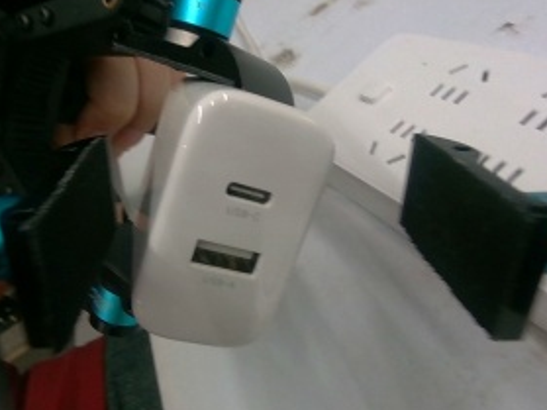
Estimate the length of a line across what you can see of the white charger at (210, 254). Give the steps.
Actual size ~ 6.2 cm
Endpoints: (184, 341), (259, 97)
Apparent size = sqrt((259 - 184)**2 + (341 - 97)**2) = 255 px
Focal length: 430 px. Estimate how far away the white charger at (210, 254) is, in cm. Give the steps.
Depth = focal length * actual size / apparent size = 430 * 6.2 / 255 = 10.5 cm
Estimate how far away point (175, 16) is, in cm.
10.3
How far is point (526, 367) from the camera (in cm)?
13.5
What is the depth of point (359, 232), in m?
0.202
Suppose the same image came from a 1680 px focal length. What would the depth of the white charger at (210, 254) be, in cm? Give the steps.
Depth = focal length * actual size / apparent size = 1680 * 6.2 / 255 = 40.8 cm
